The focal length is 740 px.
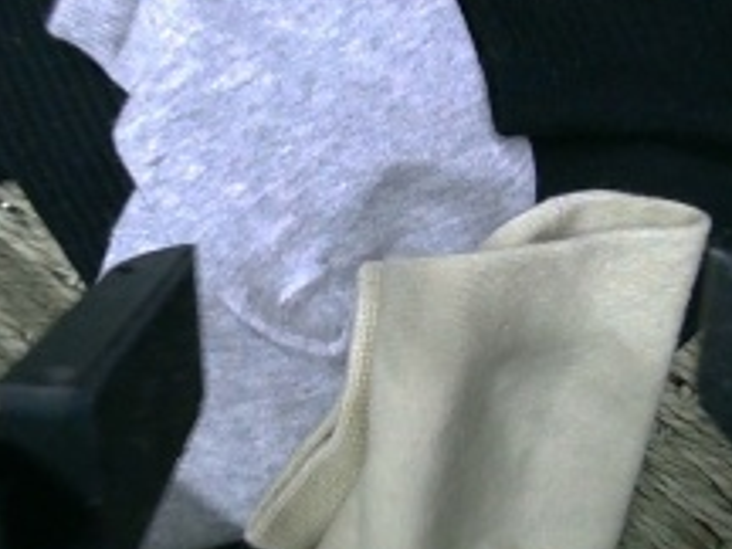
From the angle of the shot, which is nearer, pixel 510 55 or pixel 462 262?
pixel 462 262

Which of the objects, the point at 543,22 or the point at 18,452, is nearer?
the point at 18,452

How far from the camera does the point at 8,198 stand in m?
0.179

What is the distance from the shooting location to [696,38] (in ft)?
0.484

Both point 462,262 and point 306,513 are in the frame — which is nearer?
point 462,262

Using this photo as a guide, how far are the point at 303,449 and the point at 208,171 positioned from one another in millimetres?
60

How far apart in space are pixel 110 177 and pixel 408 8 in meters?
0.074

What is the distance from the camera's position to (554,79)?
150 mm

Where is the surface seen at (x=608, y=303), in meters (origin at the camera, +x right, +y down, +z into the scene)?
(0.048, 0.006, 0.145)

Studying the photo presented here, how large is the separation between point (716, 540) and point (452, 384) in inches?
3.35

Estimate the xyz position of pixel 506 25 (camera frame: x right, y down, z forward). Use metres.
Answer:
(0.029, -0.052, 0.151)

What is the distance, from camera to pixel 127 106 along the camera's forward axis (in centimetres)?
14.6

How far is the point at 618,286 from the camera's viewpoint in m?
0.144

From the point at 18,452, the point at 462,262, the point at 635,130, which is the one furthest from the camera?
the point at 635,130

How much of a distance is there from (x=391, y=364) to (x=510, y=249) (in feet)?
0.099

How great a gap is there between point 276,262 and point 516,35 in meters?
0.068

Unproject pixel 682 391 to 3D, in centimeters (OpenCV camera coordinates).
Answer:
(7.2, 2.6, 16.5)

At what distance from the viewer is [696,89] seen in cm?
14.7

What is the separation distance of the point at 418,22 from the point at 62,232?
9.1cm

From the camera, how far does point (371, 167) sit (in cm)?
14.6

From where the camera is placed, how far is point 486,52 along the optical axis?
151 mm

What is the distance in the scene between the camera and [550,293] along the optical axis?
5.50 inches

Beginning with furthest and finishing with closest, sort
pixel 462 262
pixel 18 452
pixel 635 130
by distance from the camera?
pixel 635 130 → pixel 462 262 → pixel 18 452
